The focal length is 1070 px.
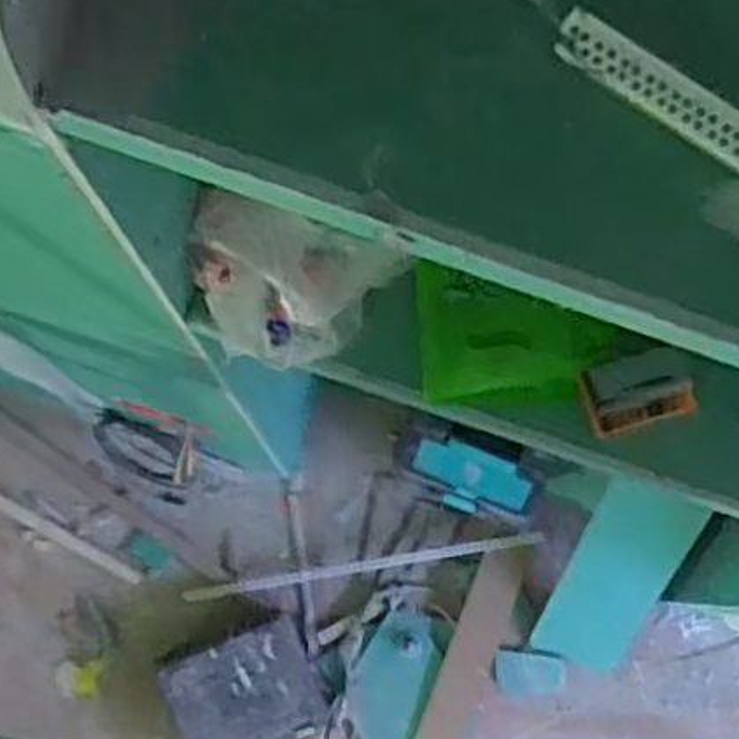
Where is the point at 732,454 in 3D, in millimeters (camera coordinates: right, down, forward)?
(321, 74, 917)

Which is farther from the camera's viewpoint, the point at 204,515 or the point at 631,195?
the point at 204,515

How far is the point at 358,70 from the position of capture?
55.8 cm

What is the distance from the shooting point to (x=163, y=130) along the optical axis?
546 millimetres

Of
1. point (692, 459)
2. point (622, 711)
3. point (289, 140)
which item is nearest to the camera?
point (289, 140)

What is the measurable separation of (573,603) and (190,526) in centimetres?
90.1

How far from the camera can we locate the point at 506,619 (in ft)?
7.803

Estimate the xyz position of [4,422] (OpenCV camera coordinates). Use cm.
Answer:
(-82.2, 12.6, 249.9)

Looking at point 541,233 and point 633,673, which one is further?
point 633,673

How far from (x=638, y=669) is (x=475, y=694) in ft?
1.234

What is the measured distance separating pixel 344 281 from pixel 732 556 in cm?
168.8

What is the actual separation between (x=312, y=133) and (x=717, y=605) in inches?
80.13

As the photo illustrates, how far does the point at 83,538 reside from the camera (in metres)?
2.481

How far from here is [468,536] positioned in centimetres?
253.4

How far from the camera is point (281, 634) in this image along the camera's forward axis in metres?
2.286

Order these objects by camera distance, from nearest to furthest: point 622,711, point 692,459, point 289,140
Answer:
point 289,140 < point 692,459 < point 622,711

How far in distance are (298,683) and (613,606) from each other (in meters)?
0.723

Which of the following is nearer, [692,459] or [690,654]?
[692,459]

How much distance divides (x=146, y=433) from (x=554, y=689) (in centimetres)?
105.9

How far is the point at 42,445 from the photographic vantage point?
2447 mm

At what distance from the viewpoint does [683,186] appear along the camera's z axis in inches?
21.62

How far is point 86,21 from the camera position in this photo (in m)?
0.527

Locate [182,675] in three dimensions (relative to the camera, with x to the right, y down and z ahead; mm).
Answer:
(-398, 651, 2262)
